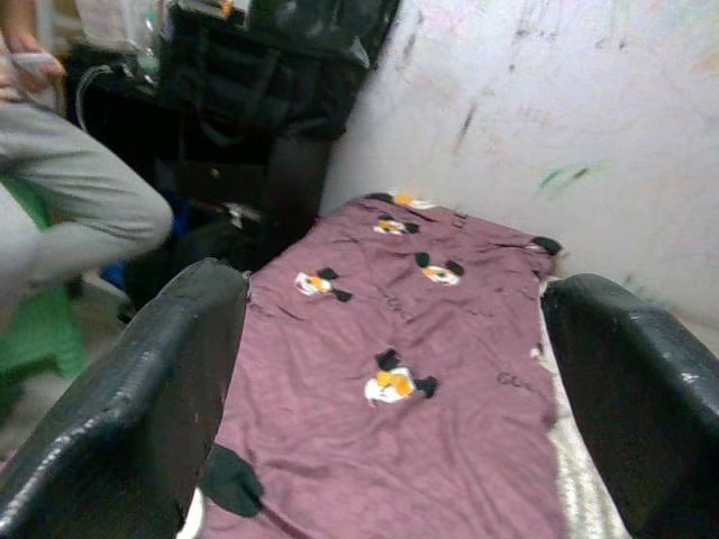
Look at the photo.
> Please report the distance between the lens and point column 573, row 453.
66.8 cm, roughly.
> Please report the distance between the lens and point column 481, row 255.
121.7 cm, roughly.
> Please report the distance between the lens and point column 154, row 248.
98.4 cm, roughly.
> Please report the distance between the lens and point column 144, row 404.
5.7 cm, roughly.
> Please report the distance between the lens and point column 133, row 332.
6.6 cm, roughly.
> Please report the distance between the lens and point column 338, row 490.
51.2 cm, roughly.
